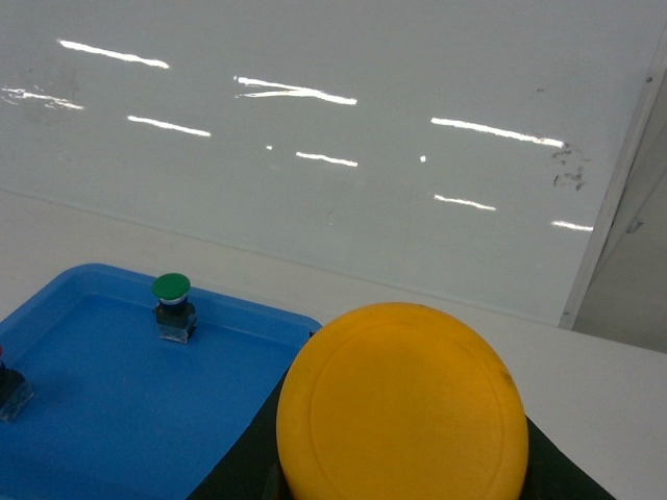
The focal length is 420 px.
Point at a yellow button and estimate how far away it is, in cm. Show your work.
Location: (403, 404)
Endpoints: (279, 401), (521, 401)
Size in pixels = 521 - 279 = 242 px
Real size: about 4.0 cm
Distance from the camera = focal length * real size / size in pixels = 420 * 4.0 / 242 = 6.9 cm
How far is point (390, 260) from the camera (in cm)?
61.2
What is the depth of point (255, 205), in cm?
62.1
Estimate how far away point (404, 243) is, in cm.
60.3
